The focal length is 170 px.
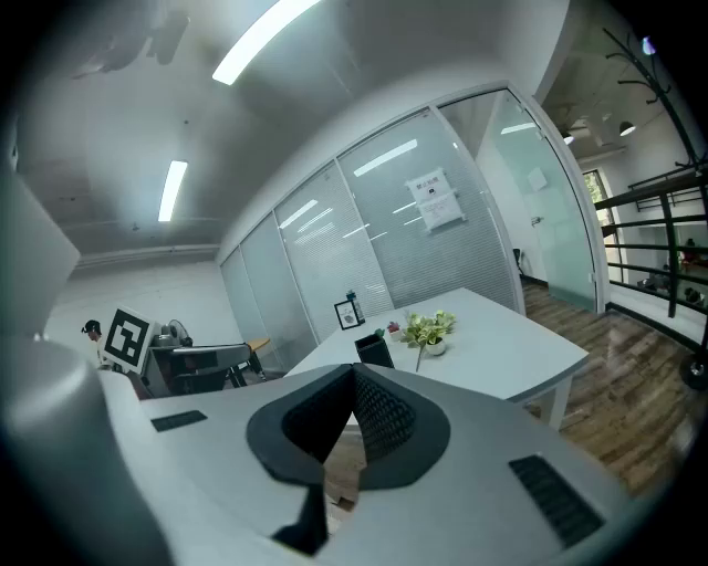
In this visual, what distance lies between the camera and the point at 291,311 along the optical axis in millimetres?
2195

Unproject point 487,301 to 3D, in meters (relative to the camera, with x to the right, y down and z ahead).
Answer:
(0.641, 0.095, 0.682)

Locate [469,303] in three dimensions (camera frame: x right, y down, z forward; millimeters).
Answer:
(591, 112, 758)

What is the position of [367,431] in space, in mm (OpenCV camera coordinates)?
(8, 88, 79)

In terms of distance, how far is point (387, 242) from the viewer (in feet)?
4.900

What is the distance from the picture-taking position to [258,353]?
2.872m

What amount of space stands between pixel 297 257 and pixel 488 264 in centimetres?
200.5

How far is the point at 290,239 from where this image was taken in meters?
2.026

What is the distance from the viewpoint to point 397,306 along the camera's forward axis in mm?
1538

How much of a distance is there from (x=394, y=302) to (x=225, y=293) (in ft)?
11.674

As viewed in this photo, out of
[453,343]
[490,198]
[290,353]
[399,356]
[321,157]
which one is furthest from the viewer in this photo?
[290,353]

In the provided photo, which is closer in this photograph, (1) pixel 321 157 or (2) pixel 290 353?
(1) pixel 321 157

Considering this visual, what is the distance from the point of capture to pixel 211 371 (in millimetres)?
154

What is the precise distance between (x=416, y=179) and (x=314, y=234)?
1.194 meters

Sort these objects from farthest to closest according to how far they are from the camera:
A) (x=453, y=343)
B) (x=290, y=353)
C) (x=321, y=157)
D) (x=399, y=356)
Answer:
(x=290, y=353)
(x=321, y=157)
(x=399, y=356)
(x=453, y=343)

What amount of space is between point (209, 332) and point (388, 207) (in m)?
3.821

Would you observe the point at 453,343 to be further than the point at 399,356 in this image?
No

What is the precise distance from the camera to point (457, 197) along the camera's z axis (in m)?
1.164

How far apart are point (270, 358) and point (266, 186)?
2.881 m

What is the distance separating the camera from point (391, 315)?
1126 millimetres

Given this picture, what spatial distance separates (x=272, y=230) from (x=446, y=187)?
2.149 m

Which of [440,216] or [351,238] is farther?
[351,238]

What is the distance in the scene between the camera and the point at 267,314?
8.154 ft
